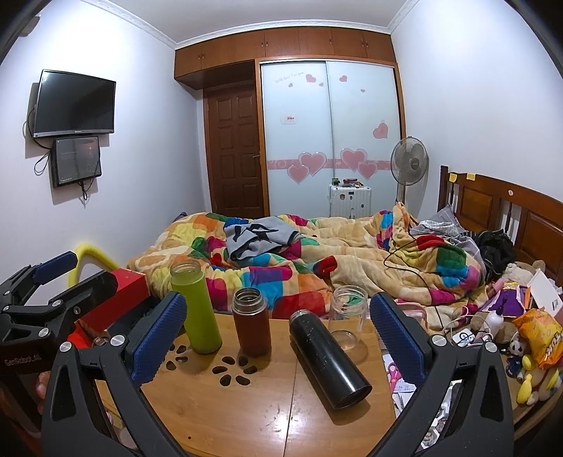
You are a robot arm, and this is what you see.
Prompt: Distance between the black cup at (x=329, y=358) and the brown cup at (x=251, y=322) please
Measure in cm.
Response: 13.7 centimetres

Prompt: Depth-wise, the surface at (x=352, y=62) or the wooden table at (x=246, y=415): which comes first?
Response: the wooden table at (x=246, y=415)

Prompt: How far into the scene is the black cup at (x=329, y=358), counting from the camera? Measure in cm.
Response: 28.1 centimetres

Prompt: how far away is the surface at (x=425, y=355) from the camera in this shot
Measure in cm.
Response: 6.1 centimetres

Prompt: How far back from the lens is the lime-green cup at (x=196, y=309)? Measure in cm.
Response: 33.3 centimetres

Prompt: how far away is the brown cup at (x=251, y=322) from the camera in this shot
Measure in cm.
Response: 33.2 centimetres

